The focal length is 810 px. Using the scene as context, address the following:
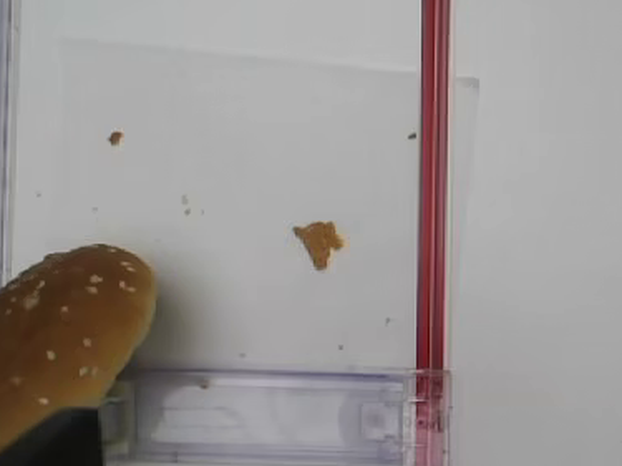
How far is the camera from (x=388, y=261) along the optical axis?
0.30 metres

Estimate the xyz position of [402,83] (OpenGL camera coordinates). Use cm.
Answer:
(3.4, 5.6, -30.1)

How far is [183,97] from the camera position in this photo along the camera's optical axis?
309 mm

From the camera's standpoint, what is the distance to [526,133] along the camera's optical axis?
295 mm

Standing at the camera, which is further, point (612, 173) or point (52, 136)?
point (52, 136)

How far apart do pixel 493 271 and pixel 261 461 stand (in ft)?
0.36

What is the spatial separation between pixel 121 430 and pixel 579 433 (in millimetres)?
163

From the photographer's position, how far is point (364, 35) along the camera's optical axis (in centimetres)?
30.3

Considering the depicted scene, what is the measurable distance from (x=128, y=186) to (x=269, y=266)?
0.06 metres

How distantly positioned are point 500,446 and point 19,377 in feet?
0.54

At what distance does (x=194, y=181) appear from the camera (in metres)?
0.31

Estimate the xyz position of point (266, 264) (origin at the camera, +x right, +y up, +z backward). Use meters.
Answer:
(-0.017, -0.012, -0.302)

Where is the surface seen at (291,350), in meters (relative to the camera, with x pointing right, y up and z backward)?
(-0.007, -0.043, -0.299)

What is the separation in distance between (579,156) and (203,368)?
6.26 inches

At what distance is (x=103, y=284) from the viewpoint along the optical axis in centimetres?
24.9

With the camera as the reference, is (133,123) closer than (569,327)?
No

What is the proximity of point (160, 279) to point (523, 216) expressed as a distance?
0.14 metres

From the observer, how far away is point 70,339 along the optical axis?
235 mm

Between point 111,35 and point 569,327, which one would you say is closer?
point 569,327

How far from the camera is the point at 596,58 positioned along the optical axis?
0.29 metres

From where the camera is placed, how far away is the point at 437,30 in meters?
0.30
